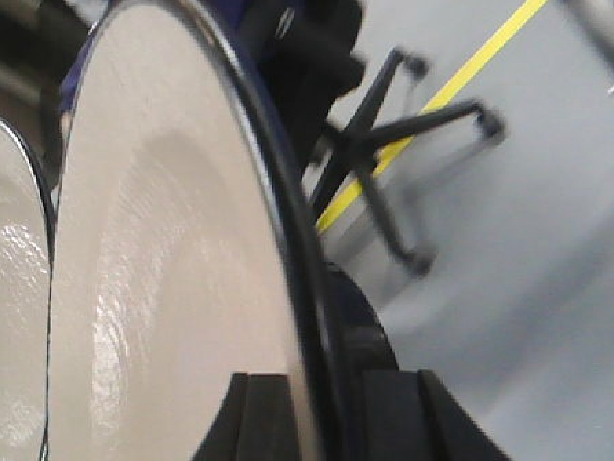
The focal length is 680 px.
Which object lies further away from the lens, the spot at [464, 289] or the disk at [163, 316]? the spot at [464, 289]
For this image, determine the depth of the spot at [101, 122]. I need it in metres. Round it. 0.21 metres
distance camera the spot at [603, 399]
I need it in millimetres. 1135 millimetres
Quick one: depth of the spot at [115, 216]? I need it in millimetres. 215 millimetres
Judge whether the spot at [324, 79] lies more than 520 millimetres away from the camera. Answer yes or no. yes
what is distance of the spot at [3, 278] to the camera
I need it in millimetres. 393 millimetres
